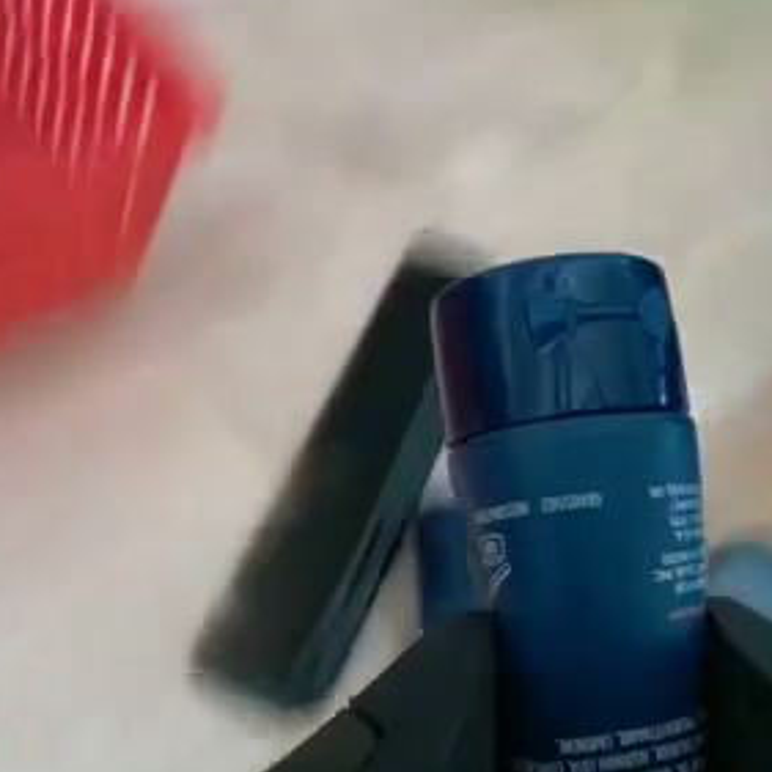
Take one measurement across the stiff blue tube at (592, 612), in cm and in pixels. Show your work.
Physical size ≈ 2.2 cm
Endpoints: (496, 624), (704, 600)
Apparent size = √((704 - 496)² + (624 - 600)²) = 209 px
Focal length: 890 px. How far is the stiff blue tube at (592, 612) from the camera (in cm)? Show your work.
Depth = focal length · physical size / apparent size = 890 · 2.2 / 209 = 9.4 cm
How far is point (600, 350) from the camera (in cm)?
9.2
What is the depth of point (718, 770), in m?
0.10
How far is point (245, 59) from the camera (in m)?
0.25
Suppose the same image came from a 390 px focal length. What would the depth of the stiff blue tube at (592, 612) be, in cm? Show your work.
Depth = focal length · physical size / apparent size = 390 · 2.2 / 209 = 4.1 cm
